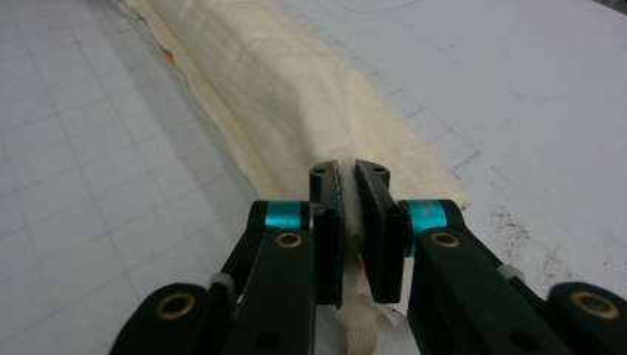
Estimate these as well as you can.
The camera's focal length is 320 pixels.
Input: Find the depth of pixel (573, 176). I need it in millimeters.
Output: Around 165 millimeters.
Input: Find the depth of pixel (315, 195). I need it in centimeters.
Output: Approximately 9.3 centimeters.
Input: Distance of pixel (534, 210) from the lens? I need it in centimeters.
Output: Close to 15.0 centimeters.
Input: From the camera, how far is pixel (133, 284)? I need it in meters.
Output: It's 0.114 meters away.
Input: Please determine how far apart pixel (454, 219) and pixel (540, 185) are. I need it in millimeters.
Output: Just about 113 millimeters.
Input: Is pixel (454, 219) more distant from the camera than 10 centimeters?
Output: No
